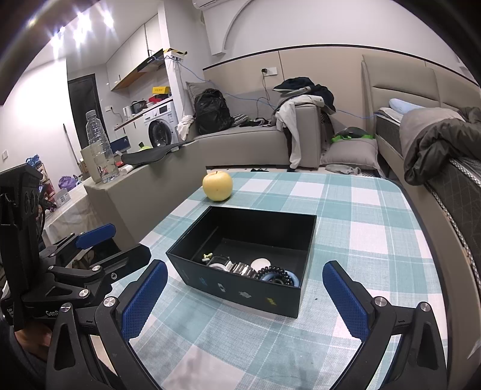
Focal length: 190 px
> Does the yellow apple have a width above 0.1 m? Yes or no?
No
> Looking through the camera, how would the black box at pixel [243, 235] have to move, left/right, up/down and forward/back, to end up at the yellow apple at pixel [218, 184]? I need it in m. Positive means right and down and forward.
-0.06, -0.10, 0.12
